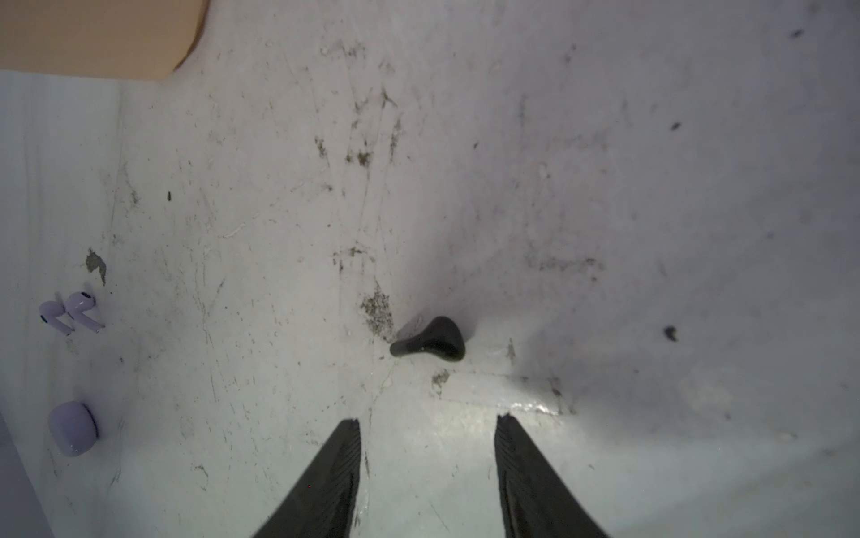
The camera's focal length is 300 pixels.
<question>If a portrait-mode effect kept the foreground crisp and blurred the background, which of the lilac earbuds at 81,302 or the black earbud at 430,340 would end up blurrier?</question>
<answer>The lilac earbuds</answer>
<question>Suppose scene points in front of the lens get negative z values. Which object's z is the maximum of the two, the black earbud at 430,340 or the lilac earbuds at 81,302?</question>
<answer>The black earbud</answer>
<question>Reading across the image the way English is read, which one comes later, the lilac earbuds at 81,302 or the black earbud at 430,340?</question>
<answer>The black earbud</answer>
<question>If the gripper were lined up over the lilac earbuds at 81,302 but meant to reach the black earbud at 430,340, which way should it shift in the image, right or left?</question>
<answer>Right</answer>
